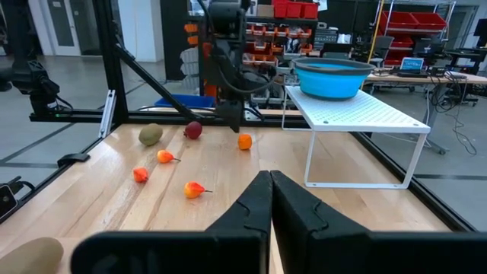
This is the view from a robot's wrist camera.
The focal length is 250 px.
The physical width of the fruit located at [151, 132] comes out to 50 millimeters.
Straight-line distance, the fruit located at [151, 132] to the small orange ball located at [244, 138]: 243 millimeters.
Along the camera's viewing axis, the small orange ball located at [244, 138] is 631 millimeters out.
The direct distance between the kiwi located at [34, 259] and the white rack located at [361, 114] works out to 560 millimeters.
